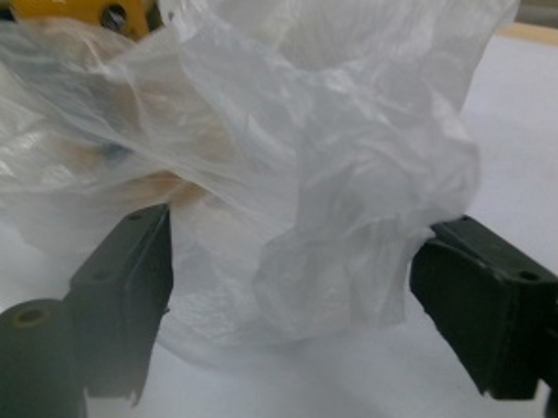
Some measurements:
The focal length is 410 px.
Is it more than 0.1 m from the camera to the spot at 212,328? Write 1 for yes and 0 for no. 1
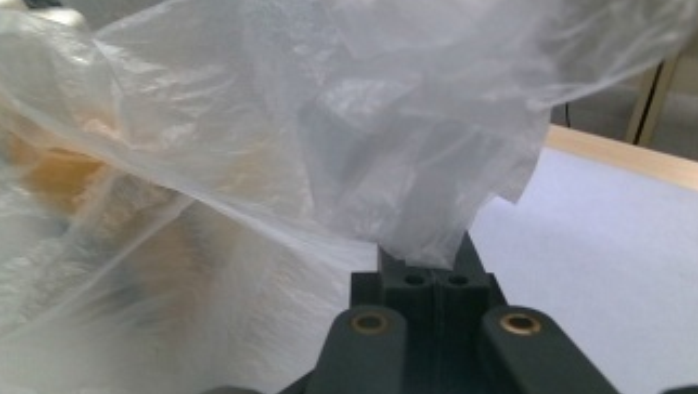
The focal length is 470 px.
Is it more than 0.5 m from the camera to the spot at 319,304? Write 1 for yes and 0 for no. 0
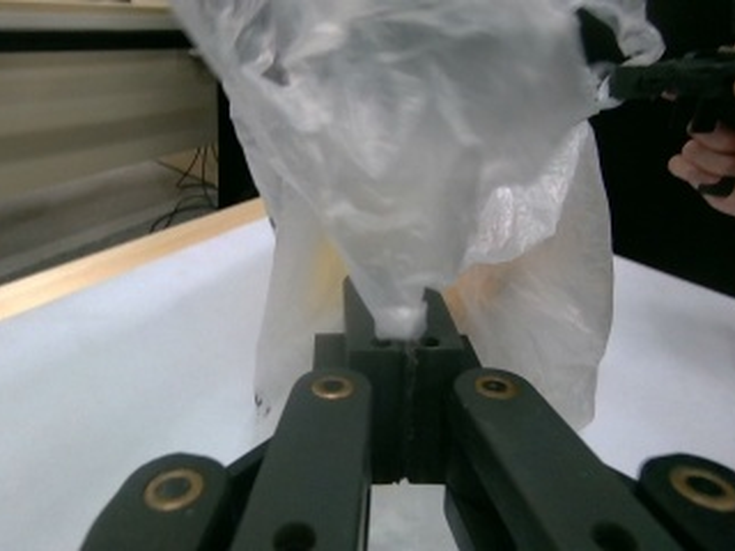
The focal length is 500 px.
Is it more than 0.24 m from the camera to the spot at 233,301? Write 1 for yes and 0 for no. 1
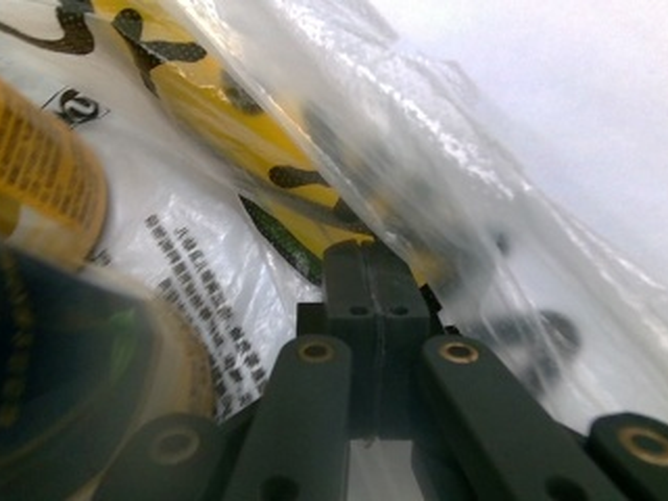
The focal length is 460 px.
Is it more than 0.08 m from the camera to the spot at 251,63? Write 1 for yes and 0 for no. 1
